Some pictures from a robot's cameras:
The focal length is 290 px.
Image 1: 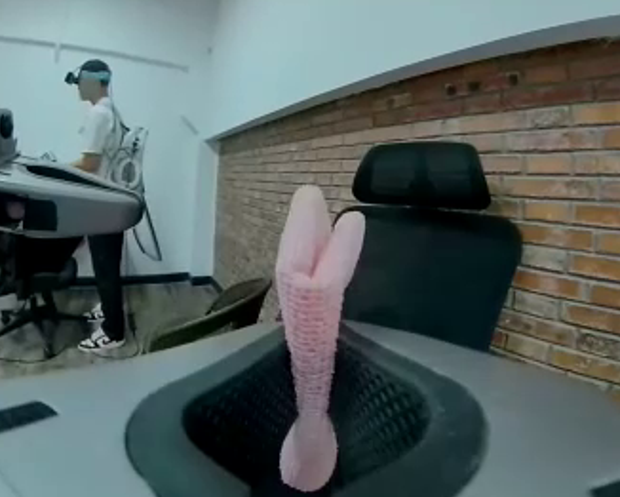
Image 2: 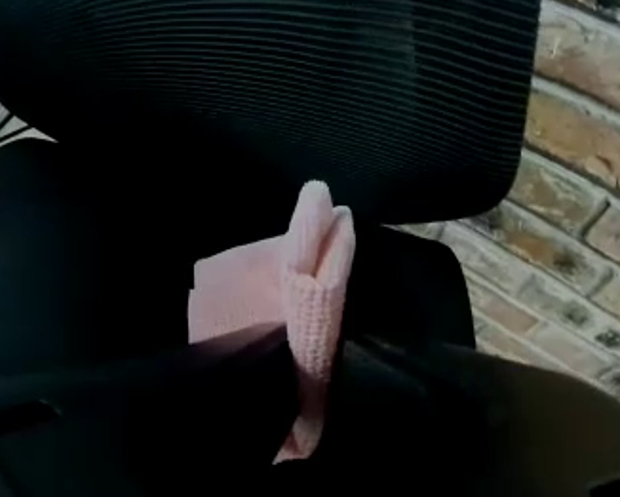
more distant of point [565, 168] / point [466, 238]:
point [466, 238]
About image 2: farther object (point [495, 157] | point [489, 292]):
point [489, 292]
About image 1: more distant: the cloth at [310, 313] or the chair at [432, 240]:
chair
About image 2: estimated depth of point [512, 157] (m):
0.115
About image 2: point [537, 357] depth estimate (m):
0.328
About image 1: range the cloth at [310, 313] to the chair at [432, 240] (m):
0.786
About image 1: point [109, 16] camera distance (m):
1.874
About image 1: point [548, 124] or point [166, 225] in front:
point [548, 124]
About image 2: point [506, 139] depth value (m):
0.107
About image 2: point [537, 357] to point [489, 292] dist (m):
0.125
